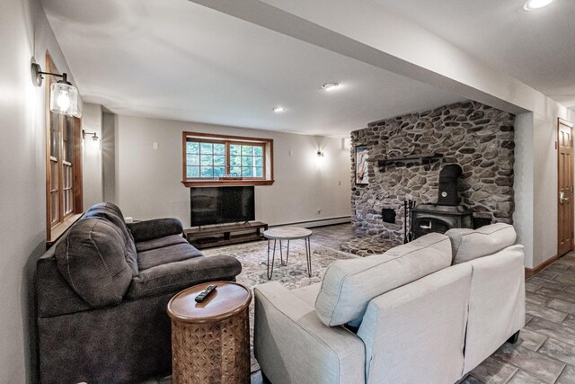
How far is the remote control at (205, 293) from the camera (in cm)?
153.2
